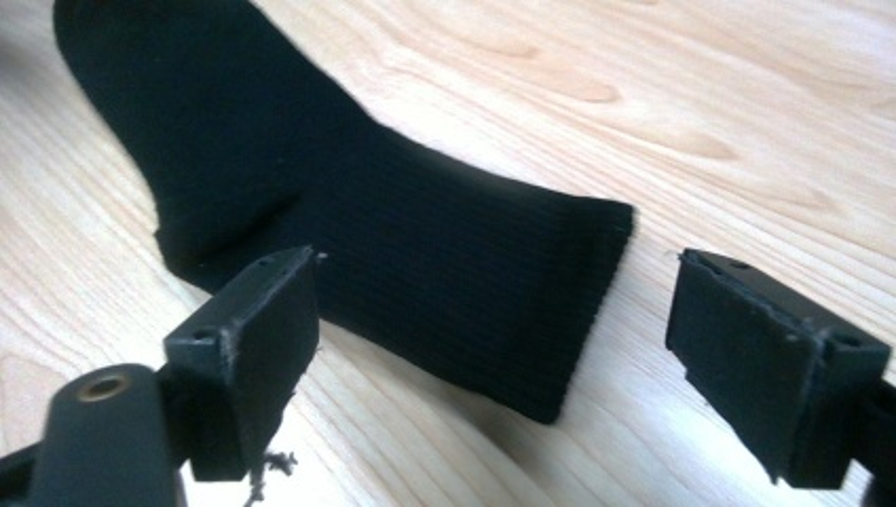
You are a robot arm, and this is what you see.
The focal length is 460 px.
To pick up the ribbed cuff at column 423, row 243, how wide is it across? Round it. Tell me briefly. I'd estimate 10 centimetres.
Depth of the ribbed cuff at column 423, row 243 from the viewer? Round it. Tell me briefly. The camera is 16 centimetres from the ribbed cuff at column 423, row 243.
